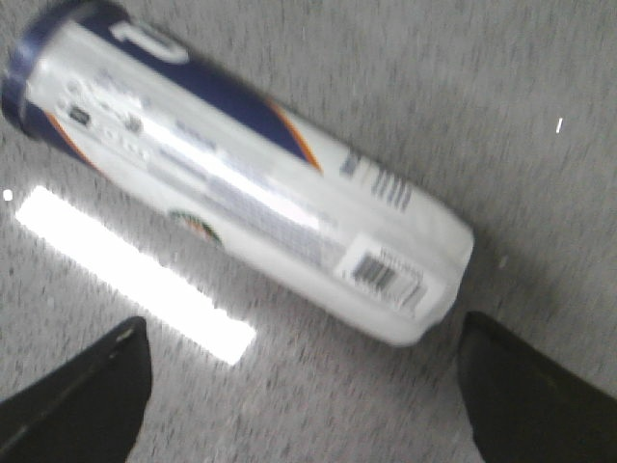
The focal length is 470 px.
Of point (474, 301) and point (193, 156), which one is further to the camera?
point (474, 301)

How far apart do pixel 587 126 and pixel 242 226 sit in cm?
22.3

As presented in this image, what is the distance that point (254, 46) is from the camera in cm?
27.8

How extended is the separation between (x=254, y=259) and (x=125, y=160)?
6.9 centimetres

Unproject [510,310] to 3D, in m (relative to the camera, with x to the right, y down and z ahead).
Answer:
(0.120, 0.052, 0.279)

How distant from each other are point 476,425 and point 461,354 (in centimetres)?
1.6

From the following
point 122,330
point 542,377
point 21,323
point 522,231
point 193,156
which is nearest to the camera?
point 542,377

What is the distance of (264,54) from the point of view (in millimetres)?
278

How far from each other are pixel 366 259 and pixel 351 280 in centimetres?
1.1

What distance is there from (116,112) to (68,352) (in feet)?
0.473

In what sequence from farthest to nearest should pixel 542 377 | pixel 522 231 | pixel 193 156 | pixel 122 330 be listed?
pixel 522 231 > pixel 193 156 > pixel 122 330 > pixel 542 377

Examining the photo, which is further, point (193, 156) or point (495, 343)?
point (193, 156)

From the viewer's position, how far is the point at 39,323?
26.2cm

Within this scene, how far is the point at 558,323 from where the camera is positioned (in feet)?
0.920

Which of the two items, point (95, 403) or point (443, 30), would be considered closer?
point (95, 403)

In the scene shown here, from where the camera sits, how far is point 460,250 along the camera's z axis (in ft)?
0.678

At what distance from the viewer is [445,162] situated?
281mm

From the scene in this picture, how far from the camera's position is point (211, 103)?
203 millimetres

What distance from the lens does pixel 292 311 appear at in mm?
272

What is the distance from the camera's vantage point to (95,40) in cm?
20.0

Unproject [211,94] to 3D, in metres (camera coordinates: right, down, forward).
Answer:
(-0.040, -0.054, 0.205)

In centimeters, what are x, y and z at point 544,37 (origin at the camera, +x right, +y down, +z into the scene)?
(14.5, -11.1, 29.0)

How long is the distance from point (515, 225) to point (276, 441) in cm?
18.6
